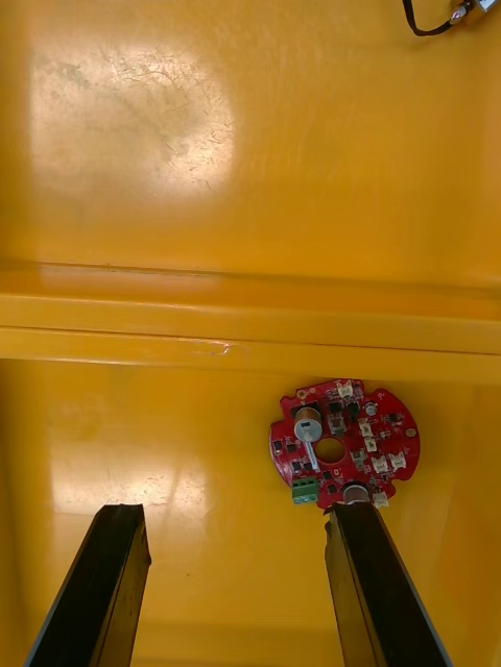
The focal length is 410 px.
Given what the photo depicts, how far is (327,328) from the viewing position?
179mm

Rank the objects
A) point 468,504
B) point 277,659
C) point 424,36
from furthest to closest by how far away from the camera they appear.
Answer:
point 277,659
point 468,504
point 424,36

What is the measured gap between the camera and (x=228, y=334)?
0.18m

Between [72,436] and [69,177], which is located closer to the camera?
[69,177]

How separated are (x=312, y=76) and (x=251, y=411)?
0.19 m

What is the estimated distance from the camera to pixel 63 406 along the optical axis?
26.1 cm

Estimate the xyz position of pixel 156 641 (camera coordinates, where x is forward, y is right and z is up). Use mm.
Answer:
(308, -64, -242)

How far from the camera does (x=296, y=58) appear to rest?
20.8cm

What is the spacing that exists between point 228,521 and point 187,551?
3.9cm

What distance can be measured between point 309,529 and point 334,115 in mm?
261

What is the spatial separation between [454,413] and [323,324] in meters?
0.14

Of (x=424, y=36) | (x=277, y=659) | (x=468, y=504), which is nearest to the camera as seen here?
(x=424, y=36)

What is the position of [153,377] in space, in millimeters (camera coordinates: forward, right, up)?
(255, -54, -34)

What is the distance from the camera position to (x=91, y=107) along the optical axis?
0.22m

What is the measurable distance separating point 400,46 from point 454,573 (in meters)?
0.32

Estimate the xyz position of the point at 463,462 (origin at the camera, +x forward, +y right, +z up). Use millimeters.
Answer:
(263, 144, -90)

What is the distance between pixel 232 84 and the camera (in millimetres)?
212

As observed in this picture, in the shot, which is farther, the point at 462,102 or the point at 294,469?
the point at 294,469

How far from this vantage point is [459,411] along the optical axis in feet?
0.84

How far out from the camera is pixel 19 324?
0.587ft

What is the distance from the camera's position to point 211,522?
28.1 cm

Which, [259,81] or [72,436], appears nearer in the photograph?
[259,81]

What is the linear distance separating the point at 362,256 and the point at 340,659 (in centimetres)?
30.4
